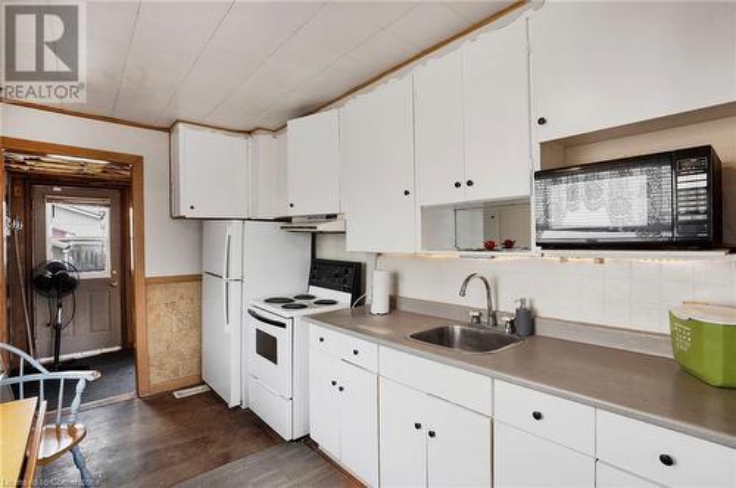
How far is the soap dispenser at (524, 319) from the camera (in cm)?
185.0
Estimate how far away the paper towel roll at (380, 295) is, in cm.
245.3
